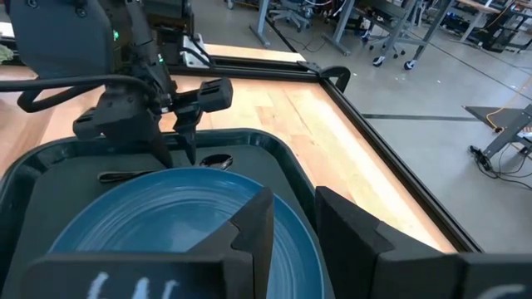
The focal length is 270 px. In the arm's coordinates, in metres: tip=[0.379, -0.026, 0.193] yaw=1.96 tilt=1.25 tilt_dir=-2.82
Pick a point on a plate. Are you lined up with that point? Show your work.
Plate: at (158, 214)
Where the gripper would land if lowered straight down: below the picture
Offset right in the picture ≈ -0.099 m
Offset up in the picture ≈ 0.112 m
Picture right, in the arm's axes = (cos(yaw), sin(yaw)) = (cos(1.96), sin(1.96)) = (-0.379, 0.925)
Picture up, in the arm's axes = (-sin(yaw), cos(yaw)) = (-0.925, -0.379)
Move = offset right × picture right + offset up × picture up = -0.099 × (-0.379, 0.925) + 0.112 × (-0.925, -0.379) = (-0.066, -0.134) m
Goal = tip + move = (0.379, -0.026) + (-0.066, -0.134) = (0.313, -0.160) m
Distance to move = √((-0.066)² + (-0.134)²) = 0.149 m
Lined up (within 0.02 m)? 0.149 ≥ 0.02, so no
